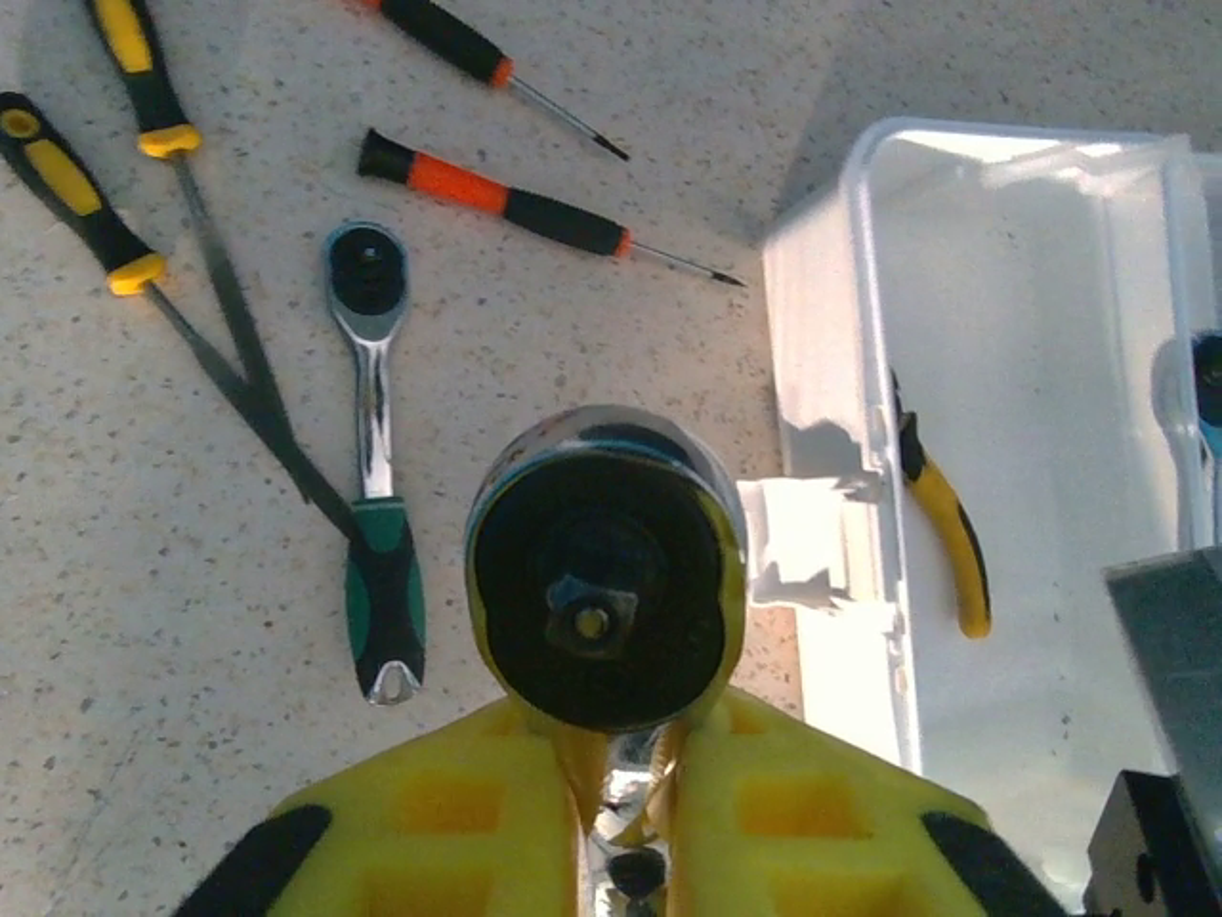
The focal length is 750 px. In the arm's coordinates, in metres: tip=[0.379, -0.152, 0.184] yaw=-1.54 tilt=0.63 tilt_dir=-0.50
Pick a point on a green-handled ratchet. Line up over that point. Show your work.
Green-handled ratchet: pixel (373, 516)
Where the gripper would land: (621, 730)
Offset right in the picture ≈ -0.026 m
Offset up in the picture ≈ 0.024 m
Picture right, in the arm's axes = (cos(yaw), sin(yaw)) = (cos(-1.54), sin(-1.54)) = (0.031, -1.000)
Picture up, in the arm's axes = (-sin(yaw), cos(yaw)) = (1.000, 0.031)
Move = offset right × picture right + offset up × picture up = -0.026 × (0.031, -1.000) + 0.024 × (1.000, 0.031) = (0.023, 0.027) m
New position = tip + move = (0.379, -0.152) + (0.023, 0.027) = (0.402, -0.125) m
Distance to move = √(0.023² + 0.027²) = 0.035 m
Lined up before the move (within 0.02 m)? 0.035 ≥ 0.02, so no
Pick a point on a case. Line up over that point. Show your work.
Case: pixel (869, 383)
Where the gripper would land: (621, 730)
Offset right in the picture ≈ 0.115 m
Offset up in the picture ≈ 0.064 m
Picture right, in the arm's axes = (cos(yaw), sin(yaw)) = (cos(-1.54), sin(-1.54)) = (0.031, -1.000)
Picture up, in the arm's axes = (-sin(yaw), cos(yaw)) = (1.000, 0.031)
Move = offset right × picture right + offset up × picture up = 0.115 × (0.031, -1.000) + 0.064 × (1.000, 0.031) = (0.068, -0.113) m
New position = tip + move = (0.379, -0.152) + (0.068, -0.113) = (0.447, -0.265) m
Distance to move = √(0.068² + (-0.113)²) = 0.132 m
Lined up before the move (within 0.02 m)? 0.132 ≥ 0.02, so no
